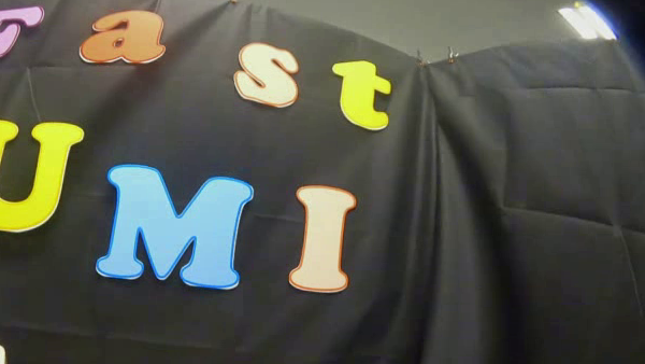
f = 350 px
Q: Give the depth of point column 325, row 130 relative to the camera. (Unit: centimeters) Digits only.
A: 97.1
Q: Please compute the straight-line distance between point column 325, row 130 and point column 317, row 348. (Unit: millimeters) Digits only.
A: 663
